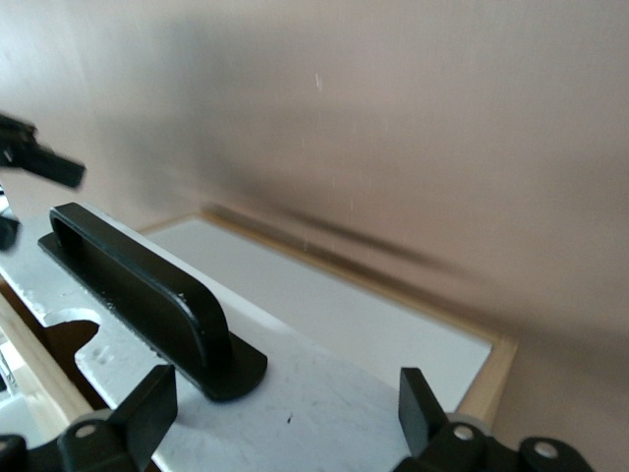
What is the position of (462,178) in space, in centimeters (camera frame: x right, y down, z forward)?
(8.4, -3.4, 21.9)

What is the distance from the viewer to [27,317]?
0.853 feet

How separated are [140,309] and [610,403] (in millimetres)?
255

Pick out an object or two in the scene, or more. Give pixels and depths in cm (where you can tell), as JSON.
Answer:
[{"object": "handle", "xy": [138, 285]}, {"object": "panel", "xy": [324, 394], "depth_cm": 14.5}]

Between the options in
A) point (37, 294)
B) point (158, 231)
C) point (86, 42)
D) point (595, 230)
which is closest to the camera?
point (595, 230)

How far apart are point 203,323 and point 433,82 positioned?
17.4cm

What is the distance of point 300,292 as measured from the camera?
0.288 metres

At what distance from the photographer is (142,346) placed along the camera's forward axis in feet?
0.559

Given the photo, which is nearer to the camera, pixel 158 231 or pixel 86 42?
pixel 158 231

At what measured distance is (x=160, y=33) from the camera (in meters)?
0.361

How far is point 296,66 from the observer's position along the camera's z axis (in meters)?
0.269

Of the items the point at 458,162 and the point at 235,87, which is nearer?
the point at 458,162

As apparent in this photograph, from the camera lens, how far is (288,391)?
0.147m

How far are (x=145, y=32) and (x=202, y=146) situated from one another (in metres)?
0.128

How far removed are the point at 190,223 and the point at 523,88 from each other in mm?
328

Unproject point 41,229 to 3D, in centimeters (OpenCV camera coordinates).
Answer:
(-19.7, -0.6, 26.9)

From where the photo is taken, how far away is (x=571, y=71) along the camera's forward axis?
0.170 m

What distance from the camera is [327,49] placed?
24.7 cm
